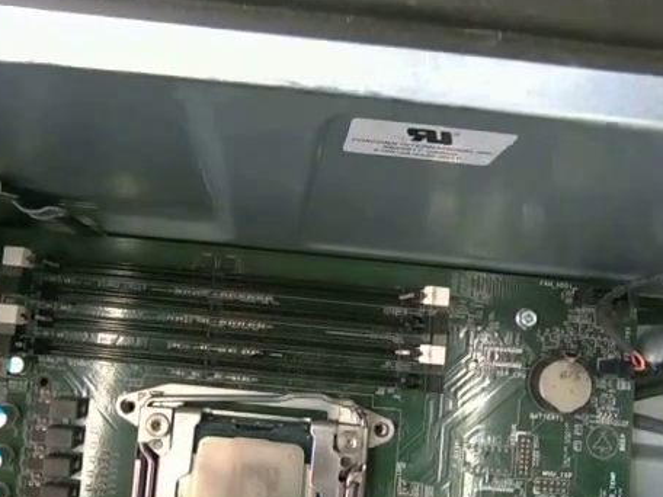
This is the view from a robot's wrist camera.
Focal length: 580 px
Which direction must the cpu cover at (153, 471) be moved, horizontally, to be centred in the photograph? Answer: right
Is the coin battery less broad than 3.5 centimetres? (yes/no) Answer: yes
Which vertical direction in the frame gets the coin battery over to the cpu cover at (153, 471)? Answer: down
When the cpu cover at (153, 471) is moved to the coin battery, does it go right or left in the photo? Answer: right
